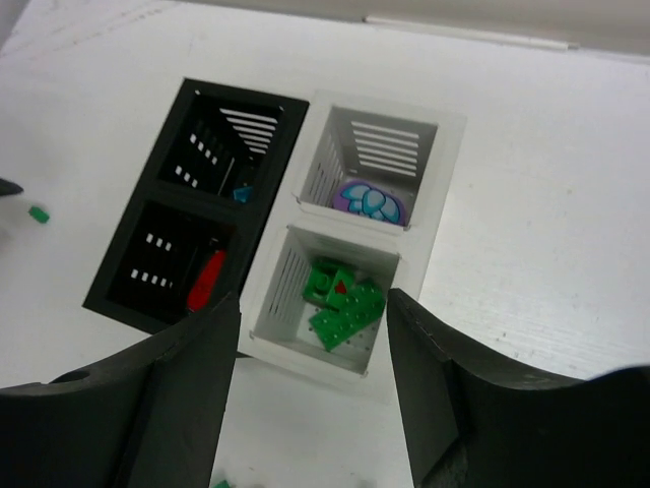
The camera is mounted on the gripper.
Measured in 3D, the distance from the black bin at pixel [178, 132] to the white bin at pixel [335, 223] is 14.5 cm.
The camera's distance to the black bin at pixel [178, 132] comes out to 30.2 cm.
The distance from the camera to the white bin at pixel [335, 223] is 25.7 cm.
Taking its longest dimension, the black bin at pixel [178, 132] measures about 18.6 cm.
